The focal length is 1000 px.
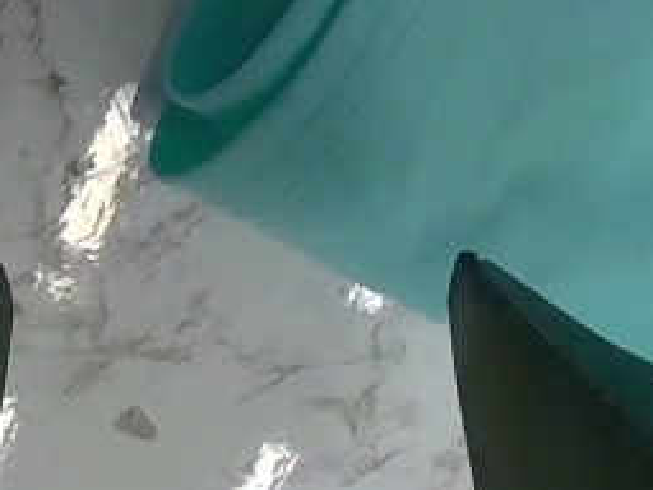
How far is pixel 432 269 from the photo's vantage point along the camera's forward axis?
0.19m

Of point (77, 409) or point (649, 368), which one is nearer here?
point (649, 368)

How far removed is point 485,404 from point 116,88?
74mm

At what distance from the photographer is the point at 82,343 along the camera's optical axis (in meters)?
0.18

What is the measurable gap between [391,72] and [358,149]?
0.01 metres

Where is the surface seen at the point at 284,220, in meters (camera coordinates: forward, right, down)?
(0.177, -0.008, -0.004)

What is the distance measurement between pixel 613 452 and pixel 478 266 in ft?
0.20

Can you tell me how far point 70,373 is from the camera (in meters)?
0.19

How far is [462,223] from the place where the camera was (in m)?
0.19

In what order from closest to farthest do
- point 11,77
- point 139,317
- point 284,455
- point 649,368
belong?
1. point 649,368
2. point 11,77
3. point 139,317
4. point 284,455

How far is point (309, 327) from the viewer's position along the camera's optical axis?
7.81 inches

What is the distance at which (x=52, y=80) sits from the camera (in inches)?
5.98

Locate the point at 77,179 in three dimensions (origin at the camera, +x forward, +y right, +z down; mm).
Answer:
(164, -41, -11)

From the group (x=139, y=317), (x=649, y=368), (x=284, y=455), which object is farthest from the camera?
(x=284, y=455)

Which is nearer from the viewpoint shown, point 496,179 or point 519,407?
point 519,407

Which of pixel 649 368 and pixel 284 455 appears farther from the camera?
pixel 284 455

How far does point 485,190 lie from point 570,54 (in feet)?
0.09

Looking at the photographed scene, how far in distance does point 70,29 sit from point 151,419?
8.4 cm

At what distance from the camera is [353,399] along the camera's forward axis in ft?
0.70

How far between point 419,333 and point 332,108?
6.1 cm

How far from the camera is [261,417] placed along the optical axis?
8.19 inches

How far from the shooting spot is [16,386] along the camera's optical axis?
0.18 metres

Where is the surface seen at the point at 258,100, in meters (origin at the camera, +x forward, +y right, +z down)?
(0.165, -0.011, -0.024)
